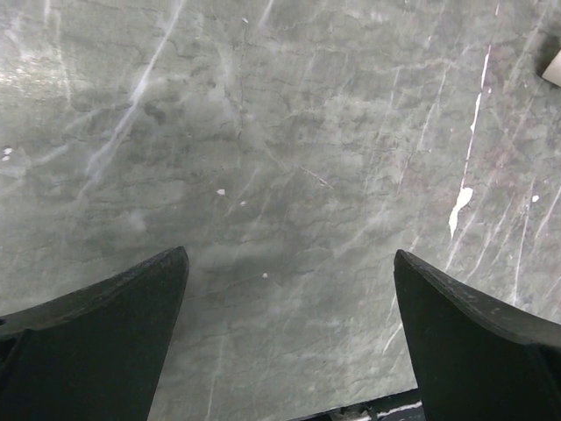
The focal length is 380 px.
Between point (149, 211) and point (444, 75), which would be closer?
point (149, 211)

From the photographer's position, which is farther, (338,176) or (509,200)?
(509,200)

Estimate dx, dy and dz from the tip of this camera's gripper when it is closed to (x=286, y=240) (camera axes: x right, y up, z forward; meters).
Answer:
(0.000, 0.004, 0.027)

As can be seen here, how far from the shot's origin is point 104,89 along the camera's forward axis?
0.437ft

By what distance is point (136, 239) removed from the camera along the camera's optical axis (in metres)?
0.147

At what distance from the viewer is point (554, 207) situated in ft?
0.907

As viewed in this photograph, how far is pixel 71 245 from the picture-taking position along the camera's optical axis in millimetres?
138

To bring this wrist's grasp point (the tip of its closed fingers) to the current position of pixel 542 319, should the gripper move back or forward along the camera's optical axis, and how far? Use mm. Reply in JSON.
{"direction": "back", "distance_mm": 69}

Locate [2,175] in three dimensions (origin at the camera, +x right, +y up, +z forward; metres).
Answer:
(-0.089, 0.011, 0.126)

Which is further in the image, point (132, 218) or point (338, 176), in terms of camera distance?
point (338, 176)

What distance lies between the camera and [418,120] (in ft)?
0.653

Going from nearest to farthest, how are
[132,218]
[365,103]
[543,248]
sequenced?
[132,218] → [365,103] → [543,248]

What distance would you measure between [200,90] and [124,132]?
1.25 inches

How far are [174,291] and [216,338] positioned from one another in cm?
4.5

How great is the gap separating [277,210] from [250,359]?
0.072 m

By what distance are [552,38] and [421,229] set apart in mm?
161

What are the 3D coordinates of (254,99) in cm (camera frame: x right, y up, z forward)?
(-1.0, 4.6, 15.7)

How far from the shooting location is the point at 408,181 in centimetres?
20.4

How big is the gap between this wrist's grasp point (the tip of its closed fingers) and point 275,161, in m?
0.044

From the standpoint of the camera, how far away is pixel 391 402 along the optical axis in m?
0.233

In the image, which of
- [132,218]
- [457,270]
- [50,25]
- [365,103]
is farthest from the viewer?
[457,270]

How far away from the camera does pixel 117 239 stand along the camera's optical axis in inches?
5.68

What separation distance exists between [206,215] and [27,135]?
6.6 centimetres

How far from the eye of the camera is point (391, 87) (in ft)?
0.614

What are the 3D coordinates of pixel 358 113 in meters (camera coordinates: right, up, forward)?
(0.038, 0.047, 0.181)

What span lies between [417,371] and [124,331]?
89 millimetres

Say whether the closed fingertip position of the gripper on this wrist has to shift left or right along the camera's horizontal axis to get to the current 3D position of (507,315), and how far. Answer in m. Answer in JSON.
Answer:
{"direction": "right", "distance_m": 0.048}
